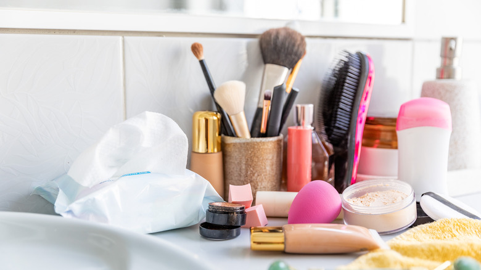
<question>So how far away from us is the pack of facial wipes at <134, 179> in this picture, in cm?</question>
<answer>65.6</answer>
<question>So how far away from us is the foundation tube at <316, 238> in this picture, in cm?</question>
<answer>60.0</answer>
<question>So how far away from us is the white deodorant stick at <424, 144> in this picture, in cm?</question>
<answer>73.4</answer>
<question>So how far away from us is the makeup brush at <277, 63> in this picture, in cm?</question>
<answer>77.3</answer>
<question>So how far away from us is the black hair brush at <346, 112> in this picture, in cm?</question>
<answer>79.1</answer>
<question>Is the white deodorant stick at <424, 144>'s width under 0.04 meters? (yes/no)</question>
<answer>no</answer>
